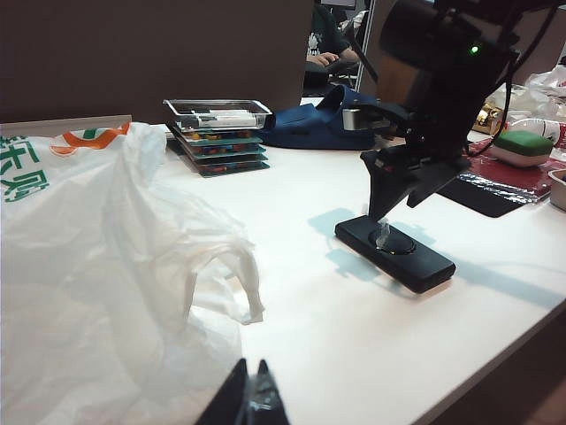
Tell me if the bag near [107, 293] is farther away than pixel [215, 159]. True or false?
false
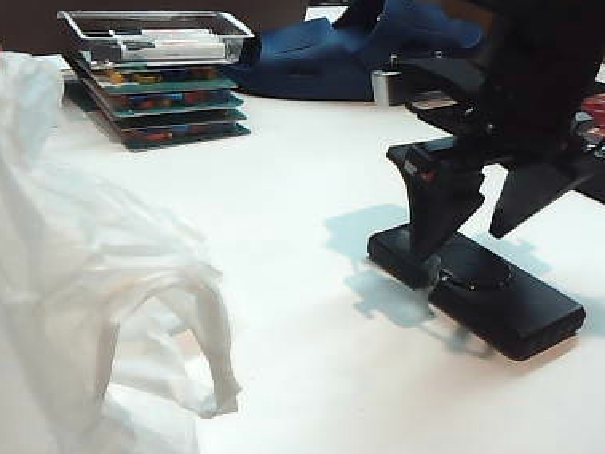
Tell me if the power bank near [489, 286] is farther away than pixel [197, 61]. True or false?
false
